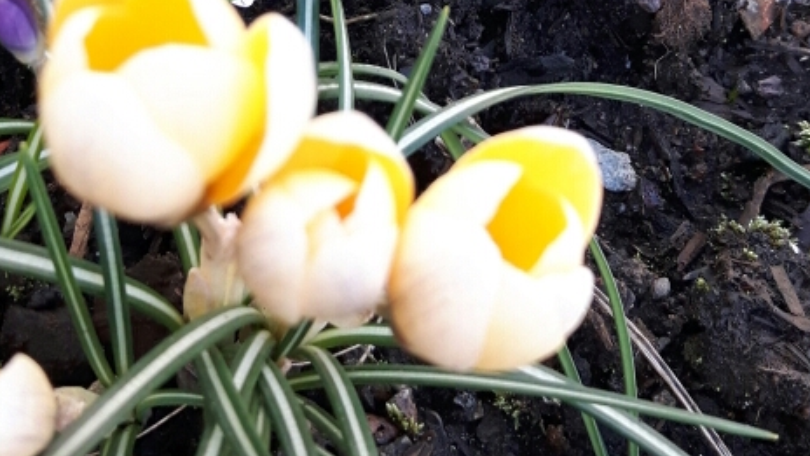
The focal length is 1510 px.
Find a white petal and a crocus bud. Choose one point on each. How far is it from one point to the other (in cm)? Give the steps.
White petal: pixel (283, 95), depth: about 18.2 cm
Crocus bud: pixel (164, 88), depth: about 17.4 cm
Offset in the image plane: about 1.3 cm
Depth offset = 18.2 - 17.4 = 0.8 cm
Distance = sqrt(offset in the image plane^2 + depth offset^2) = sqrt(1.3^2 + 0.8^2) = 1.5 cm
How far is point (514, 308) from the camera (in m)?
0.19
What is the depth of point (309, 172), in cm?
19.5
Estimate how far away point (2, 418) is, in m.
0.20
